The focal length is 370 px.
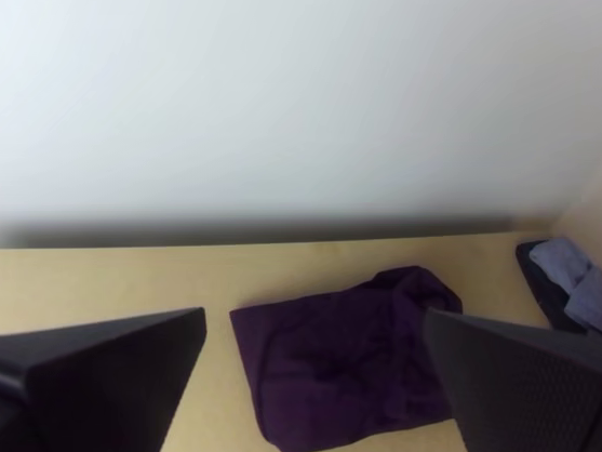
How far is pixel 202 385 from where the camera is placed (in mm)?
393

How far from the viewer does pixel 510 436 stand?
5.9 cm

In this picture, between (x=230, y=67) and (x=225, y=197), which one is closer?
(x=230, y=67)

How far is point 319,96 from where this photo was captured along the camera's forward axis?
504mm

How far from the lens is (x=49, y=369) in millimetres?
45

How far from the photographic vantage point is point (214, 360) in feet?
1.369

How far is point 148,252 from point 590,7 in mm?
844

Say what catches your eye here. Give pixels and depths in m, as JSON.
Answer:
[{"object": "shirt", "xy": [340, 368], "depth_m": 0.428}]

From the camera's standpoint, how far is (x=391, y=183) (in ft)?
2.248

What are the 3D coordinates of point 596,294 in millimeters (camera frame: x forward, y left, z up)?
(525, -546, -129)

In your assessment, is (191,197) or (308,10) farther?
(191,197)

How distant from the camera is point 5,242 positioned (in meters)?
0.546

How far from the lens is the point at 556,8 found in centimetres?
42.8

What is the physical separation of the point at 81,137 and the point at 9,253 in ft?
0.666

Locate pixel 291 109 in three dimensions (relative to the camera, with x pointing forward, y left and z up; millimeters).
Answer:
(511, 14, 164)

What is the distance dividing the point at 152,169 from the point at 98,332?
50.9 cm

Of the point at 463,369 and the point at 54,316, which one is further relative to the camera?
the point at 54,316

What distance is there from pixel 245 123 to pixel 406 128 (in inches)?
10.39
